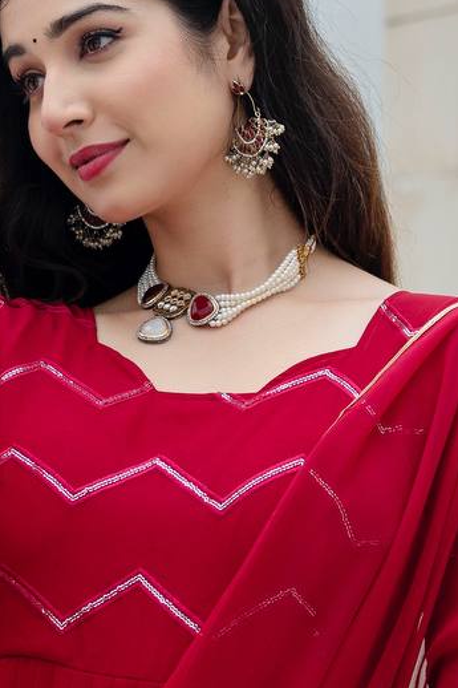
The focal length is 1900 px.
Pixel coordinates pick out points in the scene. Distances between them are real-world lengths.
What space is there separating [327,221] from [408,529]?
285mm

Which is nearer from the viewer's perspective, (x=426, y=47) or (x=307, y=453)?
(x=307, y=453)

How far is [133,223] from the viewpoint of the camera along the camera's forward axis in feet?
4.96

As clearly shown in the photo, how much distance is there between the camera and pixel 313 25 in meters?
1.47

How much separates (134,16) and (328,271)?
0.25 m

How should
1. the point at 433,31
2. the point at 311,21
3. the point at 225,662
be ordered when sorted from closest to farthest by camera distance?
the point at 225,662
the point at 311,21
the point at 433,31

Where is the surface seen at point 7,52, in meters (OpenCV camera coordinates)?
(-0.16, -0.21, 1.37)

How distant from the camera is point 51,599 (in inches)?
51.4

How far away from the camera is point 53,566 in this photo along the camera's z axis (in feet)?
4.27

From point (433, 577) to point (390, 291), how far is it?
23 centimetres

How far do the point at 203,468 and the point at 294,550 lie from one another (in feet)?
0.29

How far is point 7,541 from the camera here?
52.1 inches

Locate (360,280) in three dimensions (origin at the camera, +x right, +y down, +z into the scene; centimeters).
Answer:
(10, -5, 142)

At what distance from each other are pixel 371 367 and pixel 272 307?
11 cm

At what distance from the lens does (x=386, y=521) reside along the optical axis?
4.16 ft

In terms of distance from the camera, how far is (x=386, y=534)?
127cm

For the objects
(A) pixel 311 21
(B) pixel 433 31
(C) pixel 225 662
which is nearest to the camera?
(C) pixel 225 662

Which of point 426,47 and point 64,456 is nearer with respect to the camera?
point 64,456

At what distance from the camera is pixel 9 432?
1.35 metres

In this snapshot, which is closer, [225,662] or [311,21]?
[225,662]

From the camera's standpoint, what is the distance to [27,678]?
132 centimetres

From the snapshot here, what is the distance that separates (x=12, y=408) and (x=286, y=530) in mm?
244

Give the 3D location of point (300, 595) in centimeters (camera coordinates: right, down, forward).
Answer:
(5, 16, 125)
